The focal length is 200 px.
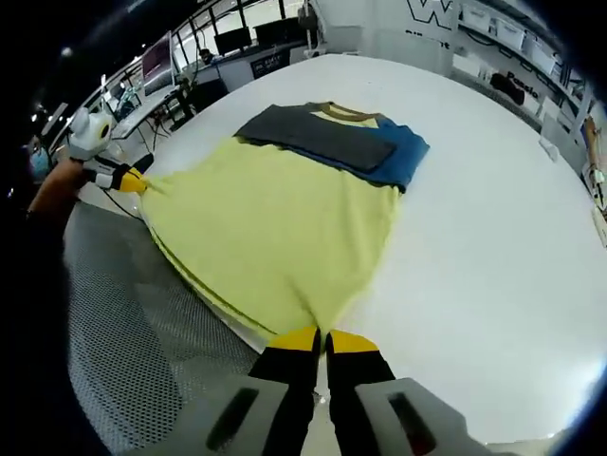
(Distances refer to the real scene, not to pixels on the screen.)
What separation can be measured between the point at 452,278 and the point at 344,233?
0.136 meters

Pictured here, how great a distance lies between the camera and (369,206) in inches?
9.16

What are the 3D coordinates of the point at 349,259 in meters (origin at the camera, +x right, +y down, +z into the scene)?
(0.036, 0.023, 0.204)

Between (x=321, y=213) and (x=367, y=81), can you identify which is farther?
(x=367, y=81)

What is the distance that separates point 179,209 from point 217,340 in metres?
0.196

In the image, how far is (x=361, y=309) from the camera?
18.2 cm

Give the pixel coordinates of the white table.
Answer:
(493, 237)

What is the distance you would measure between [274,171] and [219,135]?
22.8 cm

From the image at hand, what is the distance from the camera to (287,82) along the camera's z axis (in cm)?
51.5

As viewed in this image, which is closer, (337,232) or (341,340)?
(341,340)

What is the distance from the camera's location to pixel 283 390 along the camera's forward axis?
2.08 inches

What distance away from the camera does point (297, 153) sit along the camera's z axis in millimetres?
297

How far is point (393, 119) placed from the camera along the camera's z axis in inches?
13.25

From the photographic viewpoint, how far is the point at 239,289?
0.179 metres

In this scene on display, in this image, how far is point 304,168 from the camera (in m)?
0.279

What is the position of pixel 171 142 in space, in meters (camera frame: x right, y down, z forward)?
(-0.423, -0.283, 0.430)

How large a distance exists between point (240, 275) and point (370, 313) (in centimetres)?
13.3

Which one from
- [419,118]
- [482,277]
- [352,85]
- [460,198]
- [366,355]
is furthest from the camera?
[352,85]
